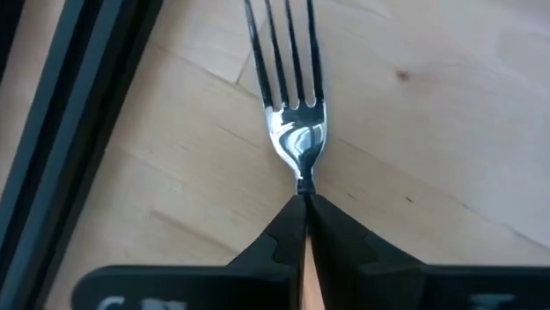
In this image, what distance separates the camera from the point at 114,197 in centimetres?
12.7

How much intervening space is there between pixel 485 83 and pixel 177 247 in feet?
0.456

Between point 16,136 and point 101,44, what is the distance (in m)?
0.072

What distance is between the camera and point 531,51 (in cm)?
9.7

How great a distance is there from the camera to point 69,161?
0.108 meters

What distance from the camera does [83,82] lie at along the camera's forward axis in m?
0.100

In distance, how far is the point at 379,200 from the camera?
0.112m

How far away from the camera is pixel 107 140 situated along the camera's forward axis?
4.82 inches

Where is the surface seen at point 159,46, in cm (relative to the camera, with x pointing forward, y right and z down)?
(11.4, -4.6, -4.3)

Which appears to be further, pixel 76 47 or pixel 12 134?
pixel 12 134

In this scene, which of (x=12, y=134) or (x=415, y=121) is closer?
(x=415, y=121)

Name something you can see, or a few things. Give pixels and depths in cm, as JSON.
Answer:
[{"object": "fork", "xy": [298, 138], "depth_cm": 10.9}]

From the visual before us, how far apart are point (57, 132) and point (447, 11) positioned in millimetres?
148

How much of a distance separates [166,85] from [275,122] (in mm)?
47

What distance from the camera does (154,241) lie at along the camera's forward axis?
0.128 metres

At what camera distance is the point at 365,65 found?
105 mm

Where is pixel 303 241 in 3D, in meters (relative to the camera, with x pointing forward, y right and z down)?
(0.071, 0.007, 0.022)
